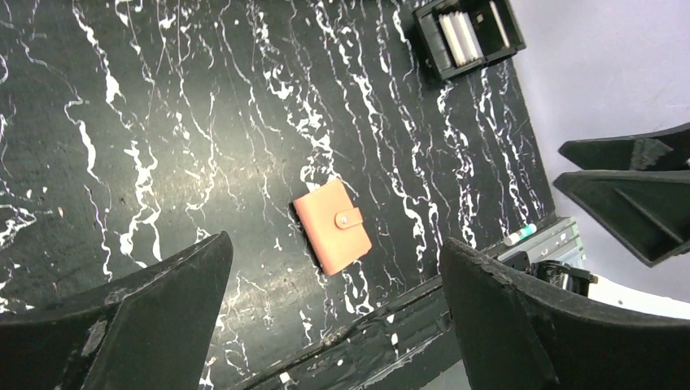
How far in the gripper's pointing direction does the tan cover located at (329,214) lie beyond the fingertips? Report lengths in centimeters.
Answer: 18.7 cm
